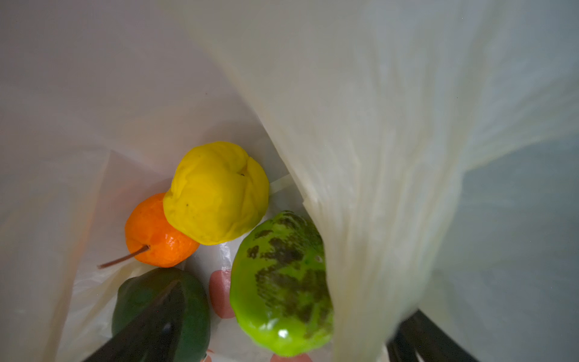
Query: If the two were slid sideways, each keeping its distance from the camera, until they overlapped in the picture, which of the light green fruit at (279,282) or the orange at (153,231) would be on top?
[A] the light green fruit [B] the orange
Result: A
Query: Suppose the orange at (153,231) and the light green fruit at (279,282) were aligned directly in front of the lens, one behind the other. Which would hide the other, the light green fruit at (279,282) or the orange at (153,231)?
[A] the orange [B] the light green fruit
Result: B
Query: Scanning the image like a line of Arabic text, which would you come to first, the light green fruit at (279,282) or the dark green fruit at (137,297)?
[A] the dark green fruit [B] the light green fruit
Result: B
Query: Printing this photo line by line beginning at the top, would the dark green fruit at (137,297) start printing later than the orange at (153,231)?
[A] no [B] yes
Result: B
Query: Of the two upright gridlines in a rule-of-thirds overlay, which one, right or left, is closer to the dark green fruit at (137,297)?
[A] left [B] right
Result: A
Query: Starting at the light green fruit at (279,282) and applying the offset to the orange at (153,231) twice, on which side of the orange at (153,231) do you land, right or left?
[A] left [B] right
Result: A
